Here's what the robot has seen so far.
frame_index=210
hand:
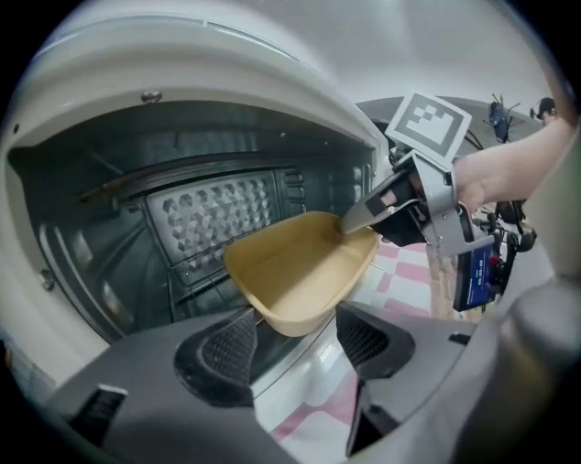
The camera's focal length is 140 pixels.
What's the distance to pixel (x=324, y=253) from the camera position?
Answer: Roughly 18.7 cm from the viewpoint.
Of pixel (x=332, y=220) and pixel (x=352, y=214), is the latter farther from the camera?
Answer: No.
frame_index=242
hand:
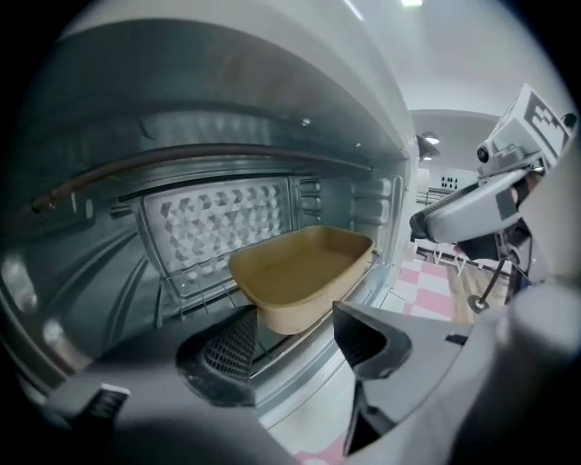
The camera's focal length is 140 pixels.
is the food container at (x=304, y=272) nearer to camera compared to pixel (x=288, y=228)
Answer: Yes.
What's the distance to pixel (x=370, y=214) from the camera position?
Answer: It's 20.7 cm away.
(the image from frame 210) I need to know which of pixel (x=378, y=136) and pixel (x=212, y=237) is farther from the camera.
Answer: Looks like pixel (x=212, y=237).
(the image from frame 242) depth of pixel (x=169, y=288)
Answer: The camera is 18.3 cm from pixel (x=169, y=288).
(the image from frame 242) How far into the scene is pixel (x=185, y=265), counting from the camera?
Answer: 20.6 cm.
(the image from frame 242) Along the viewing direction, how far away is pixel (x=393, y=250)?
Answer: Pixel (x=393, y=250) sits about 18.9 cm away.
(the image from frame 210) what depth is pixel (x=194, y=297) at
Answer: I'd say 22.6 cm.
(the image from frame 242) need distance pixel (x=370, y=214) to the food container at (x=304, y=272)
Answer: 14.1 cm or so.
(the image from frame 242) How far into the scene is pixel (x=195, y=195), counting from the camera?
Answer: Pixel (x=195, y=195) sits about 19.6 cm away.
